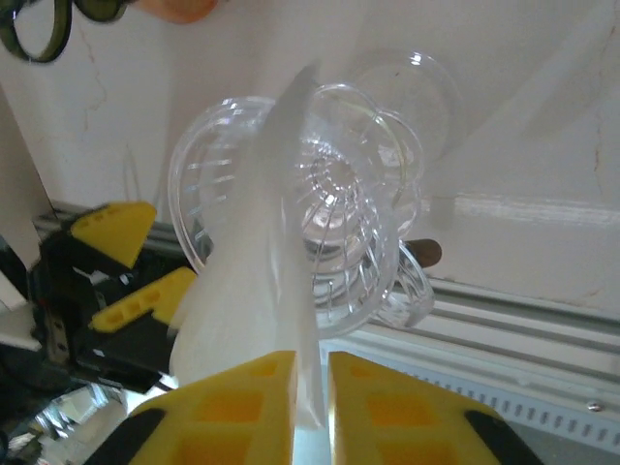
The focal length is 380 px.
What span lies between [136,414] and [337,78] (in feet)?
0.944

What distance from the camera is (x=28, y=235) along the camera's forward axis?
636 millimetres

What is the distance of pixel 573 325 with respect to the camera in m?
0.307

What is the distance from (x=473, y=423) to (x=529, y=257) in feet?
0.920

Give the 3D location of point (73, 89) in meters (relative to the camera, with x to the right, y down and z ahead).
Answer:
(-0.277, -0.169, 0.444)

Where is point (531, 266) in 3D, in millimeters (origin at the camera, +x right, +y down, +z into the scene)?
(177, 27, 300)

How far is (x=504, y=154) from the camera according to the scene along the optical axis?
272 mm

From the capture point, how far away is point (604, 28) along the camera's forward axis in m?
0.219

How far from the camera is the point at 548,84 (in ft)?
0.795

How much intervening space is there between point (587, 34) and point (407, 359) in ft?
1.038

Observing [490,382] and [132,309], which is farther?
[490,382]

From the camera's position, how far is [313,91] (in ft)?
0.992

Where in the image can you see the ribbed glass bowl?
(339, 213)

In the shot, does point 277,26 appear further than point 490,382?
No

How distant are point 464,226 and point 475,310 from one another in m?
0.085

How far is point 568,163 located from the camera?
25.7 cm

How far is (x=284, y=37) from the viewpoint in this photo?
30.5 cm
